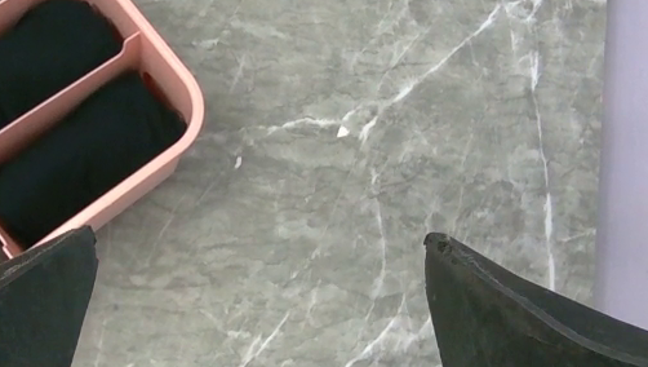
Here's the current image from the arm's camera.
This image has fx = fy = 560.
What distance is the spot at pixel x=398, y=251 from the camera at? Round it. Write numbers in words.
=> fifteen inches
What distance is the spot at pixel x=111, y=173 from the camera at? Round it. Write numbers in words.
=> eleven inches
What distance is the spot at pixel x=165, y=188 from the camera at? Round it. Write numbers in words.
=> thirteen inches
